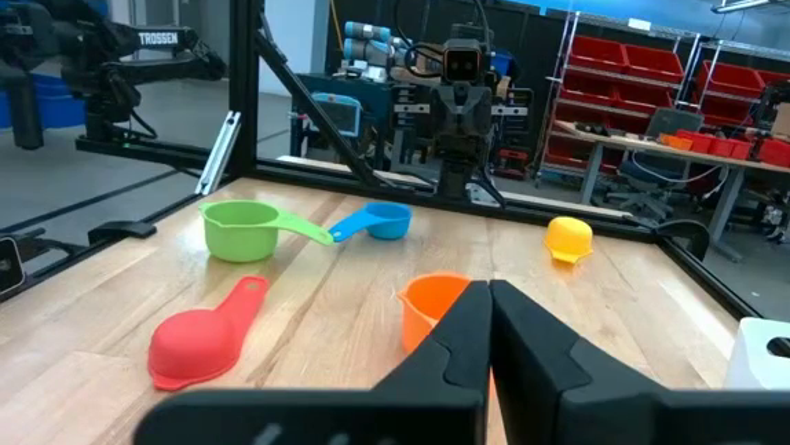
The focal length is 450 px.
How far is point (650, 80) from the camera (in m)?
3.979
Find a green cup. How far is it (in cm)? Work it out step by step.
Pixel: (245, 247)
Edge pixels: (205, 236), (307, 221)
Size in pixels = √((307 - 205)² + (236 - 221)²) = 103 px
Actual size ≈ 10.3 cm
Distance = focal length × actual size / size in pixels = 450 × 10.3 / 103 = 45.0 cm
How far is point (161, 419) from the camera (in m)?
0.035
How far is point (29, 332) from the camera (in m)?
0.327
